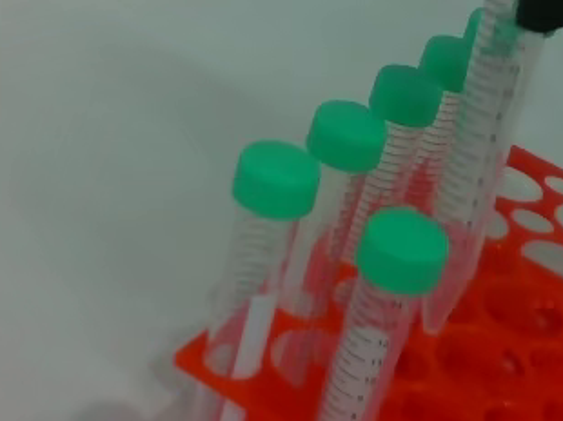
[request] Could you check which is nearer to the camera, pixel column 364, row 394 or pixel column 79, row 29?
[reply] pixel column 364, row 394
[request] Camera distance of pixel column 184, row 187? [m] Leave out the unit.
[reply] 0.469
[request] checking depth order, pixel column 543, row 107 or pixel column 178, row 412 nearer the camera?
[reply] pixel column 178, row 412
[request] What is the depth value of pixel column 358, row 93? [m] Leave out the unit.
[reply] 0.579
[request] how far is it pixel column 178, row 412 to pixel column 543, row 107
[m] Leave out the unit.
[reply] 0.337
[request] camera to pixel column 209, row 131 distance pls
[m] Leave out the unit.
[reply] 0.512
